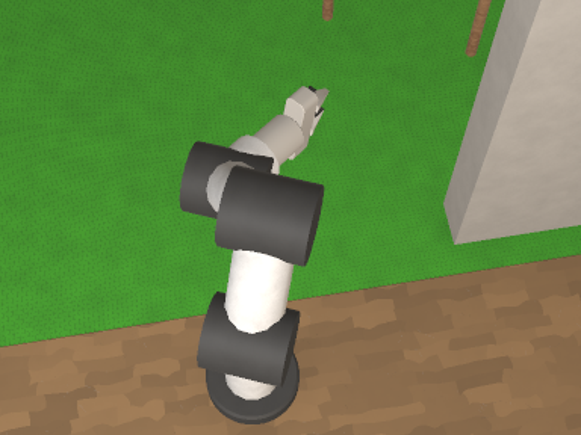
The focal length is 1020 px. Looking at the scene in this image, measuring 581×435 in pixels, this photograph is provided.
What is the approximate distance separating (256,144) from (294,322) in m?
0.304

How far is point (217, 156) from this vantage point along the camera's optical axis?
146.1cm

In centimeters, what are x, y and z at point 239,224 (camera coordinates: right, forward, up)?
(-6.2, 124.1, -0.8)

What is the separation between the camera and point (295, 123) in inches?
60.80

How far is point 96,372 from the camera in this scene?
1527 millimetres

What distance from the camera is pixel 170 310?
7.498ft

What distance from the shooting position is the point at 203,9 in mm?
2664

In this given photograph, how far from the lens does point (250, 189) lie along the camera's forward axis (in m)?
1.245

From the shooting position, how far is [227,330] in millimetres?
1313

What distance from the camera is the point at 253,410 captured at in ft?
4.809

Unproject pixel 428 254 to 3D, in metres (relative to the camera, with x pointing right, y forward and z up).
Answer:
(0.320, 2.352, -0.086)

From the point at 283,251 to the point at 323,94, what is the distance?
1.356 feet

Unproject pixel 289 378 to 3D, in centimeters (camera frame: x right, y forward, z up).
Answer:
(-0.1, 148.8, -23.6)

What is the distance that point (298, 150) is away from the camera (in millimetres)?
1609

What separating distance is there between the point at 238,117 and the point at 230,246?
1278mm
